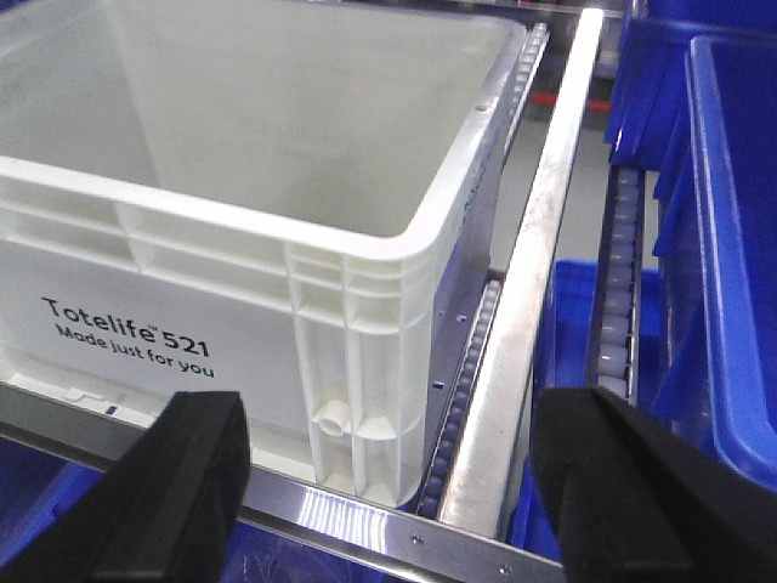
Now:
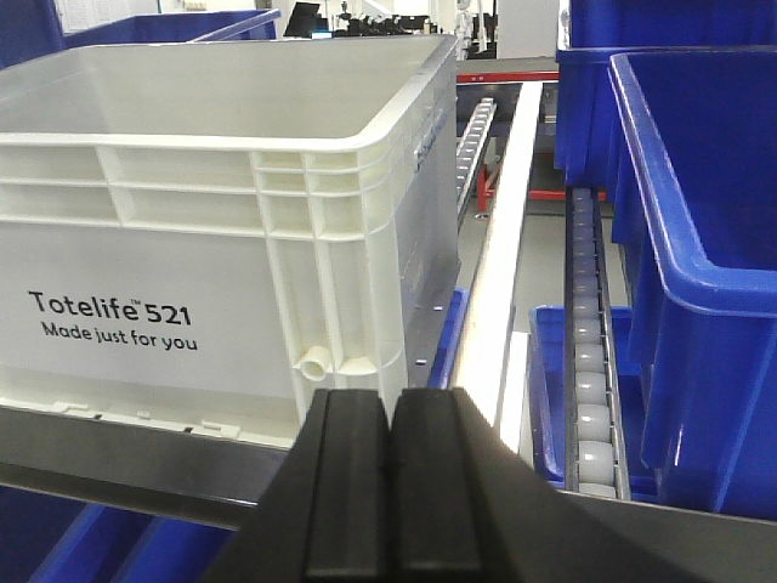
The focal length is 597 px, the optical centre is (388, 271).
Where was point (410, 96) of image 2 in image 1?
[467, 155]
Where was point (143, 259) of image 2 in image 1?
[162, 298]
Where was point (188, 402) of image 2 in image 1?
hidden
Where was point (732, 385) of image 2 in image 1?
hidden
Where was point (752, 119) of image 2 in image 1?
out of view
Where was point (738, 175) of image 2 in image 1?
out of view
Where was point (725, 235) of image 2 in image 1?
[772, 252]
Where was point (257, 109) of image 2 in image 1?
[290, 71]
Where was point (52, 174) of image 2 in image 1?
[66, 214]
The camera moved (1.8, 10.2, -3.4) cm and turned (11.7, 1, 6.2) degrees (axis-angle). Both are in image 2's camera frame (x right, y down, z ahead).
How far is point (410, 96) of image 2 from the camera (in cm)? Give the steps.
In image 1: (467, 155)
Lens distortion: small
With the camera's turn undone = (467, 155) rotated by (-11.7, -1, -6.2) degrees = (449, 271)
Shift in y = 271 - 96 = 175 px
Pixels from centre = 271 - 271 = 0 px
Depth = (focal length * move down - pixels from centre * move ahead) / shift = (597 * 10.2 - 0 * (-3.4)) / 175 = (6089.4 - 0) / 175 = 6089.4 / 175 = 34.8 cm
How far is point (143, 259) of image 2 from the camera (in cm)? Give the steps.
In image 1: (162, 298)
Lens distortion: small
With the camera's turn undone = (162, 298) rotated by (-11.7, -1, -6.2) degrees = (153, 450)
Shift in y = 450 - 259 = 191 px
Pixels from centre = 450 - 271 = 179 px
Depth = (focal length * move down - pixels from centre * move ahead) / shift = (597 * 10.2 - 179 * (-3.4)) / 191 = (6089.4 - (-608.6)) / 191 = 6698 / 191 = 35.1 cm
